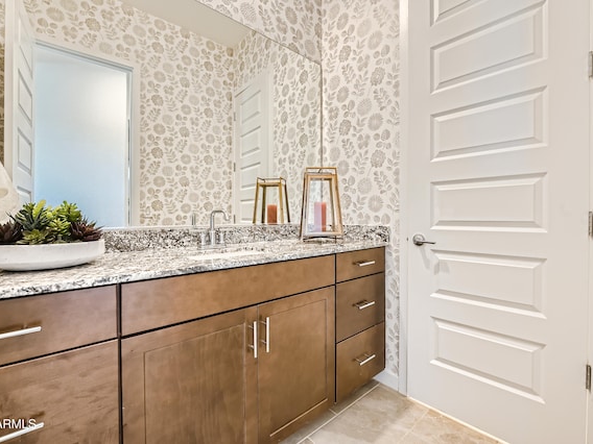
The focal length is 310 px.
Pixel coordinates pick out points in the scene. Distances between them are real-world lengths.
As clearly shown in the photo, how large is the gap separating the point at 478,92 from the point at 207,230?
1.54m

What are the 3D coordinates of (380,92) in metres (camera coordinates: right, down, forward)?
(0.52, -0.80, 1.92)

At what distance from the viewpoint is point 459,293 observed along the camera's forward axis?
157 centimetres

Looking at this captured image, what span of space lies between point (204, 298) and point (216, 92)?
124 cm

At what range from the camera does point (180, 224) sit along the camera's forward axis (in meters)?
1.63

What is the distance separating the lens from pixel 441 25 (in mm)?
1625

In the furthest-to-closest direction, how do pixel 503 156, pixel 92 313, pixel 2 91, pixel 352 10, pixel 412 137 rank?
1. pixel 352 10
2. pixel 412 137
3. pixel 503 156
4. pixel 2 91
5. pixel 92 313

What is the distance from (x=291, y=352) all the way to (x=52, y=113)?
1.42 m

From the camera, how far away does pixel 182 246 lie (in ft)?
5.32

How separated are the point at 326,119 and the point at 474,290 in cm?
147

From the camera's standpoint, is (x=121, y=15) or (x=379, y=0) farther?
(x=379, y=0)

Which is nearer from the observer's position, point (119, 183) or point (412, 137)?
point (119, 183)

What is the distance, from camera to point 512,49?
55.0 inches

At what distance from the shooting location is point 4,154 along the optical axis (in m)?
1.17

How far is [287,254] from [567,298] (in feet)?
3.80

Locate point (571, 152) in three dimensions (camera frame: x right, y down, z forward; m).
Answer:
(1.11, -0.28, 1.25)

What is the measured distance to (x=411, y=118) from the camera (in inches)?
68.9

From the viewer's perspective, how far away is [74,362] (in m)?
0.81

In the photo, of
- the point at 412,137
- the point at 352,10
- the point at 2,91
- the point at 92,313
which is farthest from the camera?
the point at 352,10

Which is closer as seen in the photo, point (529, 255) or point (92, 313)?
point (92, 313)

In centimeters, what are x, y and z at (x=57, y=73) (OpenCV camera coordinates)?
(-100, -62, 129)

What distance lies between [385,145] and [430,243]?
65 cm

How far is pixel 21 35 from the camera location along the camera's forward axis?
1.23m
